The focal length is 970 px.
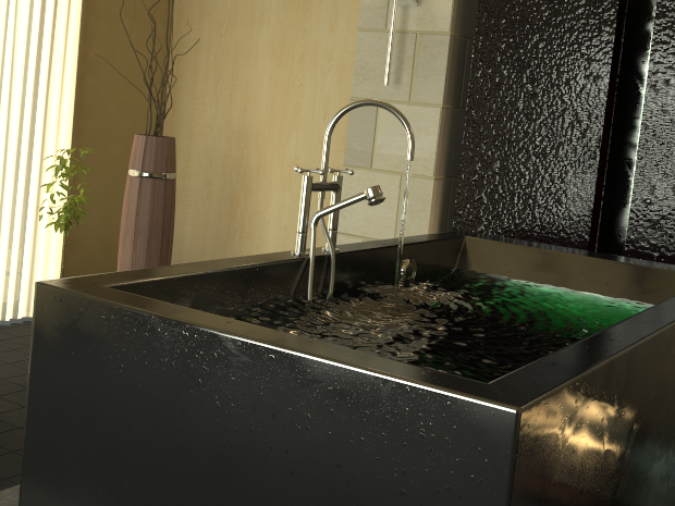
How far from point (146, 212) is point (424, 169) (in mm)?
1237

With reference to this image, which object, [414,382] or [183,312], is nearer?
[414,382]

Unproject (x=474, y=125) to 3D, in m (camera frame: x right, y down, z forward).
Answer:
(0.57, -0.54, 4.05)

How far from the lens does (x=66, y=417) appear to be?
198 centimetres

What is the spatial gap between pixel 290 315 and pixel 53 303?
27.1 inches

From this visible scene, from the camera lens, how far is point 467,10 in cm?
416

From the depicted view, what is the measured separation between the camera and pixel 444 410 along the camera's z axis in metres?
1.53

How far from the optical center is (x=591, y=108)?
378 cm

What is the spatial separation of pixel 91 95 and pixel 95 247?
2.64 ft

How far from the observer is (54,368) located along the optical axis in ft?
6.53

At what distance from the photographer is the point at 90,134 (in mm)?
4908

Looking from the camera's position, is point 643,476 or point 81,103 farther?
point 81,103

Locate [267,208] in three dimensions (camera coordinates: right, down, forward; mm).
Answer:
(-366, -233, 5016)

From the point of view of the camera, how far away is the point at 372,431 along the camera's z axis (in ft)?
5.25

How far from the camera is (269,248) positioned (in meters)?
5.03

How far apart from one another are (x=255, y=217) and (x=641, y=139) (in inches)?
83.2

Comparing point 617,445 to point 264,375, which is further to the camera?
point 617,445

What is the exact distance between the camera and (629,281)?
329 centimetres

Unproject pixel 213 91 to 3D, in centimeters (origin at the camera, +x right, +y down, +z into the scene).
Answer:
(-67, -87, 515)

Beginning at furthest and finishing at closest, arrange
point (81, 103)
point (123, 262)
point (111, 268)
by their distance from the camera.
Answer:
point (111, 268) > point (81, 103) > point (123, 262)

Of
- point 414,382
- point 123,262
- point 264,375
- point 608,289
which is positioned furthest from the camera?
point 123,262

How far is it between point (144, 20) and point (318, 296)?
2.89 metres

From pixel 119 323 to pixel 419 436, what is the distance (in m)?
0.66
